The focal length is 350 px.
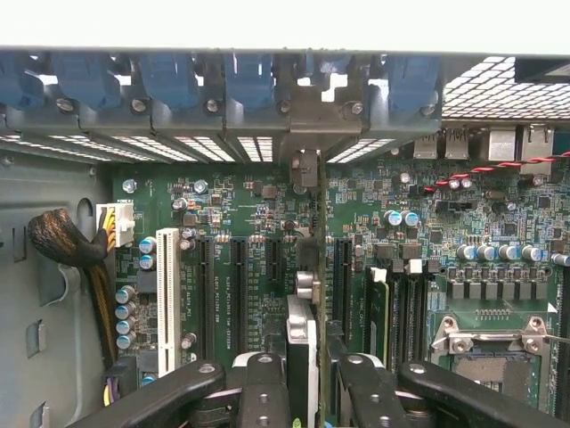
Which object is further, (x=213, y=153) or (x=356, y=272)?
(x=356, y=272)

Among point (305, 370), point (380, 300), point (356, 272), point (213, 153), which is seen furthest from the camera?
point (356, 272)

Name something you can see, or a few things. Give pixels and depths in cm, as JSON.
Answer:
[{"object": "processor socket", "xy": [490, 358], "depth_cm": 21.5}, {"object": "green motherboard", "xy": [223, 205], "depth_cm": 20.8}, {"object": "gpu", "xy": [303, 325], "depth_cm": 14.3}]

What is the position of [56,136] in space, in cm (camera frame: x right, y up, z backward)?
(-7.5, 2.7, -11.4)

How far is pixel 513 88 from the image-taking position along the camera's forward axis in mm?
126

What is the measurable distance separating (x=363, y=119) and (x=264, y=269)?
0.425 feet

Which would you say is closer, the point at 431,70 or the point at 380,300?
the point at 431,70

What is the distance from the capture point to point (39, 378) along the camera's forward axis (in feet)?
0.506

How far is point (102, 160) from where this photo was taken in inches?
7.45

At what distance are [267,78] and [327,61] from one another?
1.7cm

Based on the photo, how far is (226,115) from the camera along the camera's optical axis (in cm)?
9.8

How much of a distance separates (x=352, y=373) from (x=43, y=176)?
151 millimetres

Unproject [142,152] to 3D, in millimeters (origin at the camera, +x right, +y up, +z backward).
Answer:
(-63, 29, -157)

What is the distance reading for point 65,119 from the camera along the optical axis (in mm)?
97

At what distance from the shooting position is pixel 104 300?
19.6 cm

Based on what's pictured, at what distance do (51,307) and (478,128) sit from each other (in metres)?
0.234

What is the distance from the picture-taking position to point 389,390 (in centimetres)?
9.1

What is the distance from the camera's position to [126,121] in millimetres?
98
